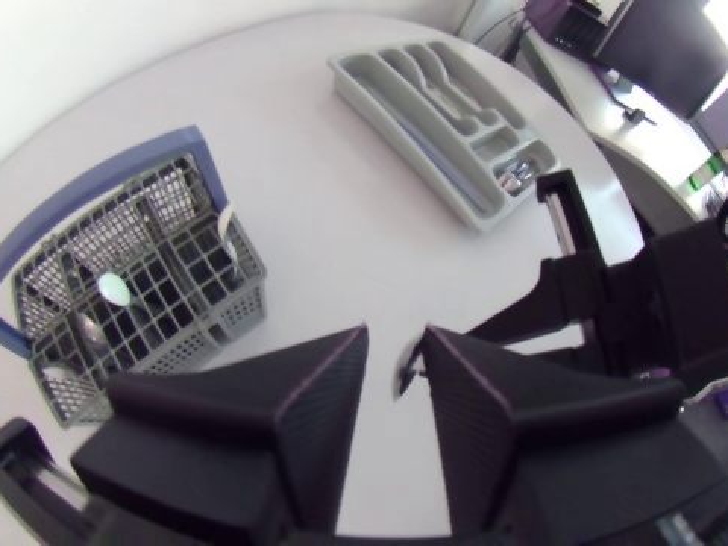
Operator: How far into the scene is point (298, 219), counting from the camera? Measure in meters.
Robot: About 0.404 m
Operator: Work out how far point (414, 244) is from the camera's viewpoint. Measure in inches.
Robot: About 16.8 in
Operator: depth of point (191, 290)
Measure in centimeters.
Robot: About 23.2 cm
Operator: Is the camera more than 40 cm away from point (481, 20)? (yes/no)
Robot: Yes
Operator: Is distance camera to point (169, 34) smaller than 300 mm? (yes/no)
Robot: No
